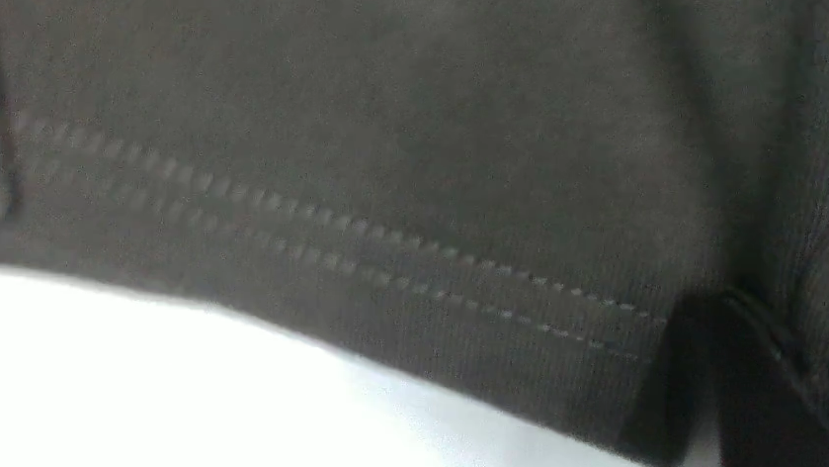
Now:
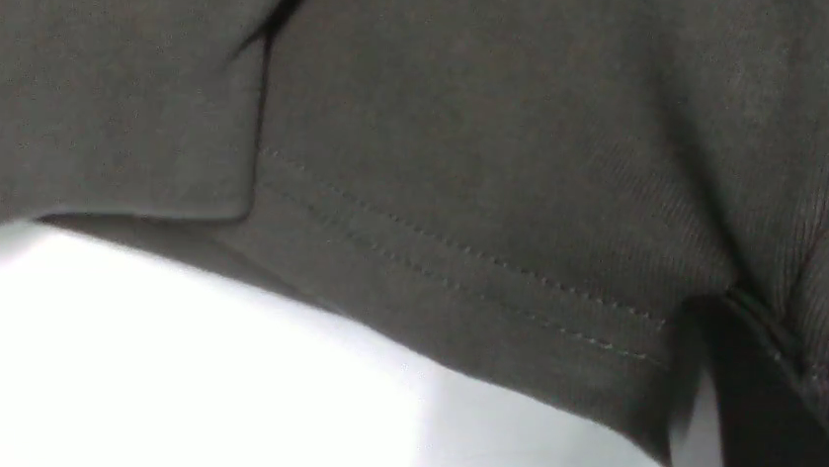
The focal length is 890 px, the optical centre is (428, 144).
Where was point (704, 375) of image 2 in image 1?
on the gripper
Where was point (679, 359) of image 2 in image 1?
on the gripper
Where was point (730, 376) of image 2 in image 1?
on the gripper
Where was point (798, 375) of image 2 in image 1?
on the gripper
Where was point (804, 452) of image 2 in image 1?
on the gripper
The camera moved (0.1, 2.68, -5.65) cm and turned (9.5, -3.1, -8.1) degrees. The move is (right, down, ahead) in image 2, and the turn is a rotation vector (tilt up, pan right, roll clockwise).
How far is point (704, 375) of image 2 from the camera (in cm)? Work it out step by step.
Match in image 1: it moves with the camera, so can't triangulate
Depth ≈ 10.2 cm
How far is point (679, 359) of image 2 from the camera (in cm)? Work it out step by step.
Match in image 1: it moves with the camera, so can't triangulate
Depth ≈ 11.6 cm
